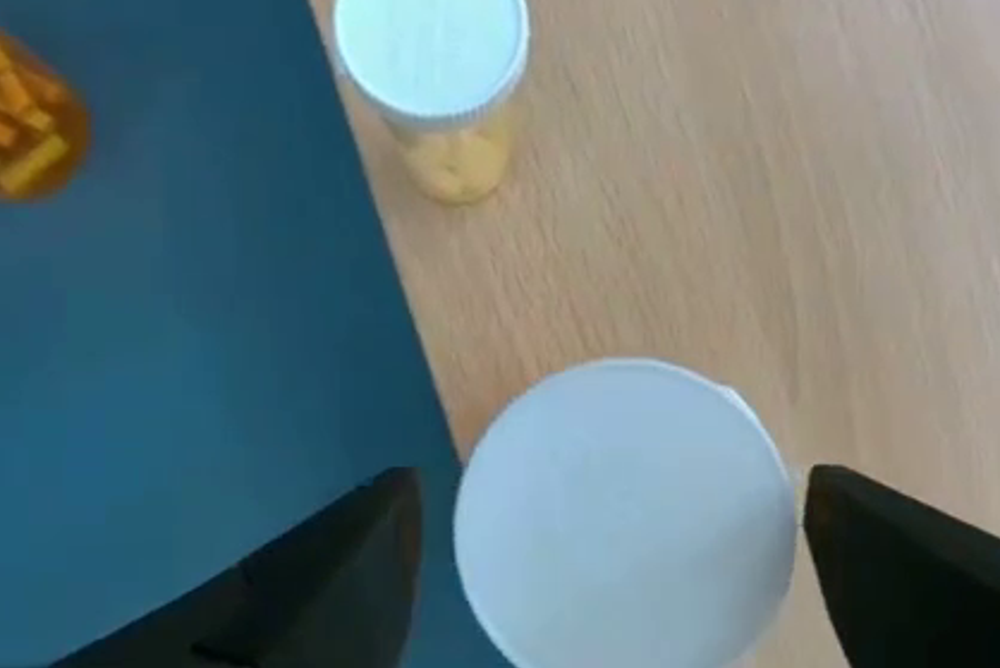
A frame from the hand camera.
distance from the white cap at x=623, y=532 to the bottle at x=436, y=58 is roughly 7 centimeters
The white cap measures 5 centimeters across.
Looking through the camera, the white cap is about 10 centimeters away.
